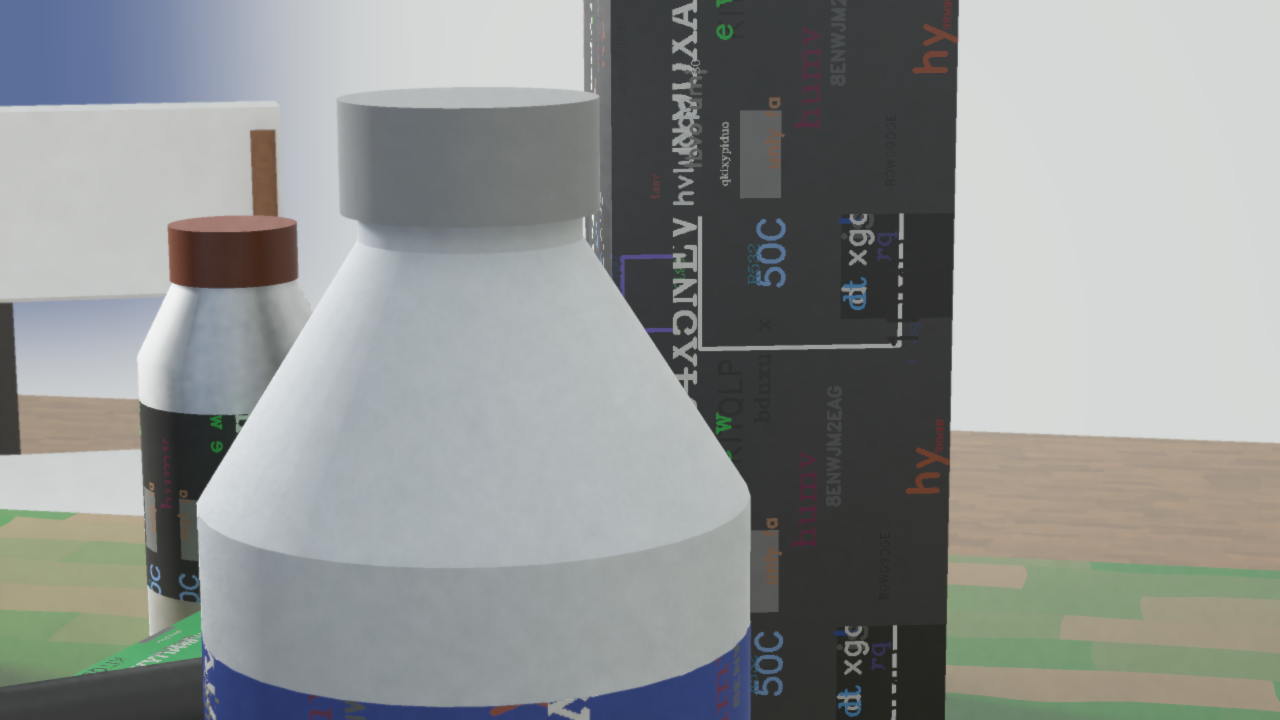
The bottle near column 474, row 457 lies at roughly 0.26 meters from the camera.
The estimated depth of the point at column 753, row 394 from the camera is 0.44 meters.
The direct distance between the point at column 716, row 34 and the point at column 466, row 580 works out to 0.19 meters.
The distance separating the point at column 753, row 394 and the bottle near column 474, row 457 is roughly 0.18 meters.
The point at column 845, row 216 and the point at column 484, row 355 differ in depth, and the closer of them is the point at column 484, row 355.
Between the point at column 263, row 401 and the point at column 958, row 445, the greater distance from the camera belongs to the point at column 958, row 445.
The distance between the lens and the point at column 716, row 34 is 0.42 meters.
